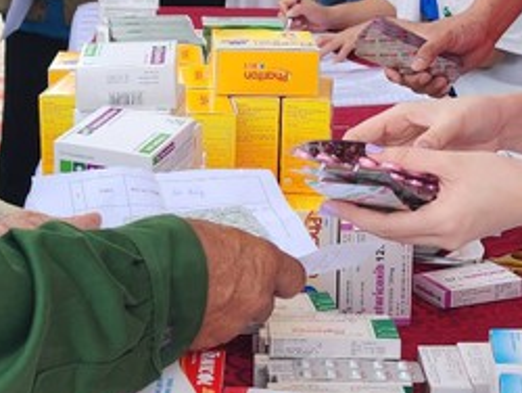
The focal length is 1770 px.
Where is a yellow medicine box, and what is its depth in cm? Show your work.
Position in the image: (299, 132)
Edge pixels: (287, 191), (322, 78)
Size in pixels = √((322 - 287)² + (191 - 78)²) = 118 px
Actual size ≈ 13.0 cm
Depth = focal length × actual size / size in pixels = 1770 × 13.0 / 118 = 195.0 cm
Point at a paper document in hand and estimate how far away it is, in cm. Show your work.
Position in the image: (178, 199)
Edge pixels: (34, 185), (297, 214)
Size in pixels = √((297 - 34)² + (214 - 185)²) = 265 px
Actual size ≈ 24.9 cm
Depth = focal length × actual size / size in pixels = 1770 × 24.9 / 265 = 166.3 cm
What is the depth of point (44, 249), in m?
1.139
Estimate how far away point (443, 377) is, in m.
1.379
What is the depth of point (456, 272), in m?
1.712
